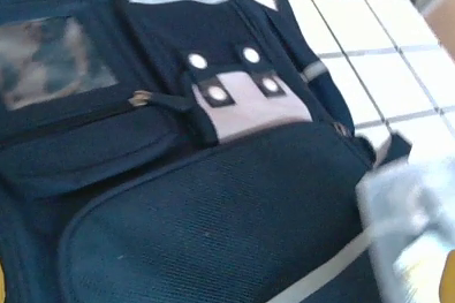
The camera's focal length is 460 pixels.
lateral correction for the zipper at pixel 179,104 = Left.
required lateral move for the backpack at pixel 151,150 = Left.
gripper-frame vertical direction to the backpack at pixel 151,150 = Down.
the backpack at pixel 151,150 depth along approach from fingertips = 18.1 cm.
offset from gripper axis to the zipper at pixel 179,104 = 2.8 cm left, 7.0 cm down.
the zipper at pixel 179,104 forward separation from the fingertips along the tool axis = 22.1 cm.
